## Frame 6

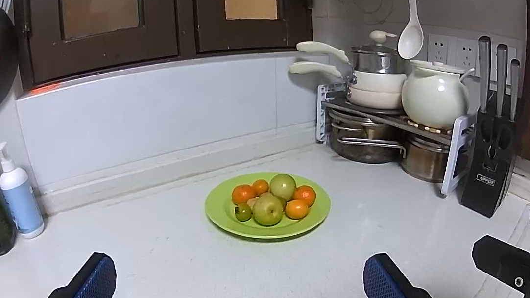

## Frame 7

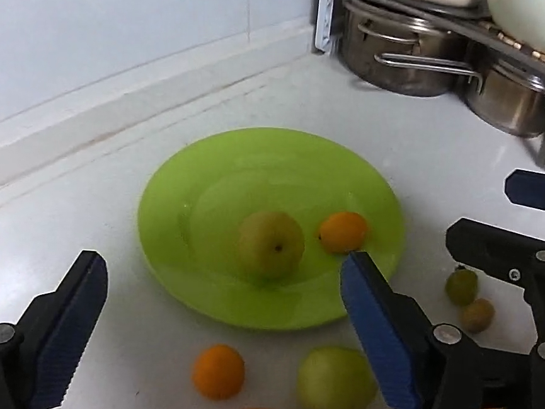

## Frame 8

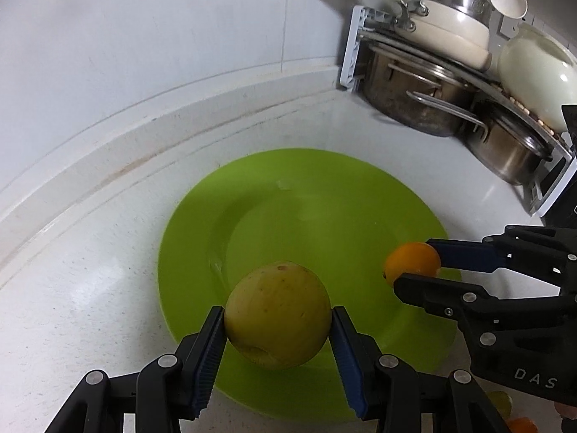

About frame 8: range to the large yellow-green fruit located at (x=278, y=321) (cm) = 9.5
